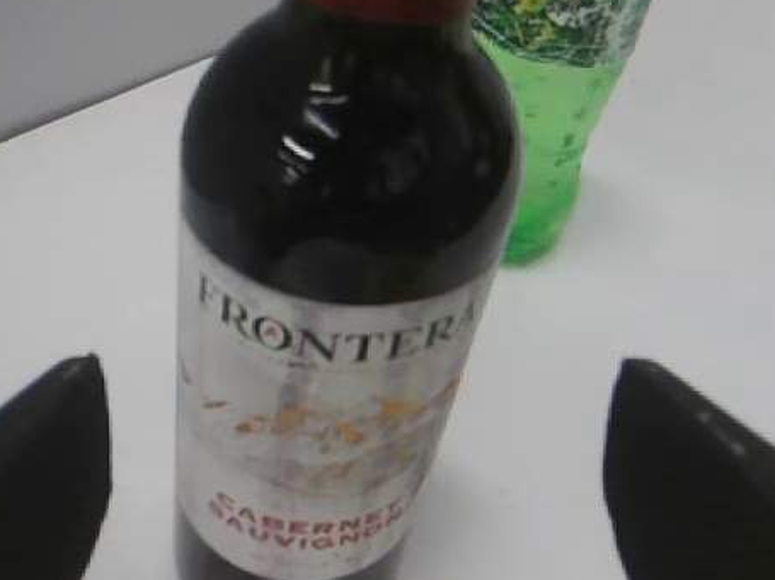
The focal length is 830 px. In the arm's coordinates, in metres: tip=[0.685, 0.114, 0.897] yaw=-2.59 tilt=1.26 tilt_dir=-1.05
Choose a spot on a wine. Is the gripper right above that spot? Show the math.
Wine: pixel (332, 172)
Going straight down, the gripper lands: below the image
Gap right in the image: about -0.006 m
Gap up in the image: about 0.020 m
Image right, in the arm's axes = (cos(yaw), sin(yaw)) = (cos(-2.59), sin(-2.59)) = (-0.852, -0.524)
Image up, in the arm's axes = (-sin(yaw), cos(yaw)) = (0.524, -0.852)
Move = gap right * image right + gap up * image up = -0.006 * (-0.852, -0.524) + 0.020 * (0.524, -0.852) = (0.016, -0.014) m
New position = tip + move = (0.685, 0.114) + (0.016, -0.014) = (0.701, 0.100) m
Distance to move = sqrt(0.016^2 + (-0.014)^2) = 0.021 m
Lined up (within 0.02 m)? 0.021 >= 0.02, so no
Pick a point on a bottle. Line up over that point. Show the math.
Bottle: pixel (344, 290)
Going straight down, the gripper lands: below the image
Gap right in the image: about -0.003 m
Gap up in the image: about 0.014 m
Image right, in the arm's axes = (cos(yaw), sin(yaw)) = (cos(-2.59), sin(-2.59)) = (-0.852, -0.524)
Image up, in the arm's axes = (-sin(yaw), cos(yaw)) = (0.524, -0.852)
Move = gap right * image right + gap up * image up = -0.003 * (-0.852, -0.524) + 0.014 * (0.524, -0.852) = (0.010, -0.010) m
New position = tip + move = (0.685, 0.114) + (0.010, -0.010) = (0.695, 0.104) m
Distance to move = sqrt(0.010^2 + (-0.010)^2) = 0.014 m
Lined up already (within 0.02 m)? 0.014 < 0.02, so yes
